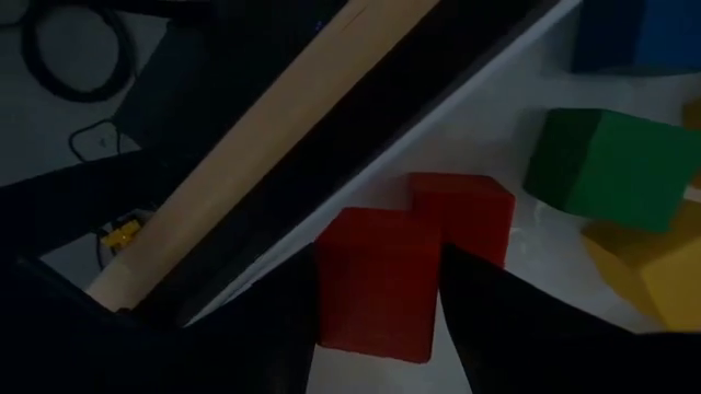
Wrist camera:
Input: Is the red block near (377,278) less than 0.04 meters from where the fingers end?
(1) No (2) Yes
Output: 2
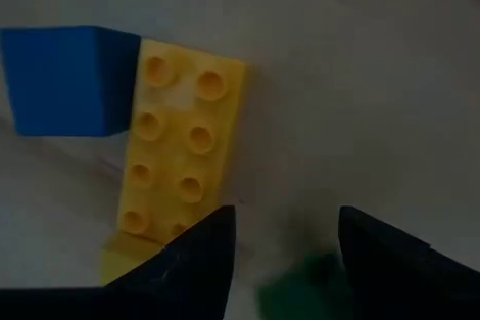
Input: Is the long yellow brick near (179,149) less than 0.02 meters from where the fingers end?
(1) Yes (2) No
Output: 2
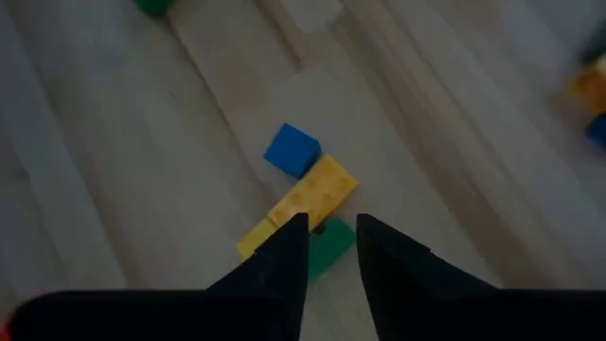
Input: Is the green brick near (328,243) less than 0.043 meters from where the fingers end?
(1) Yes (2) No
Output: 2
